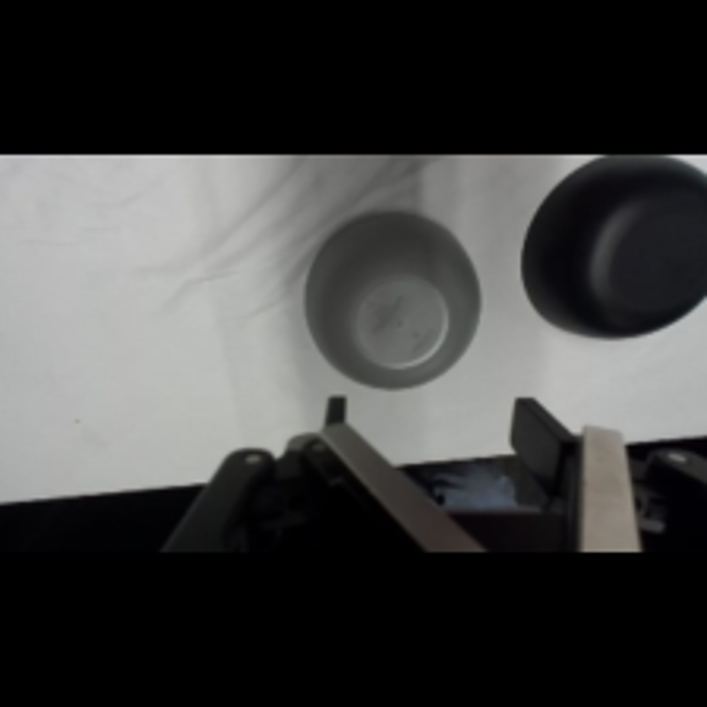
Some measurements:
Question: Determine the physical width of the grey bowl. Give it in inches.
Answer: Looks like 6.2 inches.

Question: distance camera the grey bowl
Give it in inches.
Answer: The grey bowl sits about 12.7 inches away.

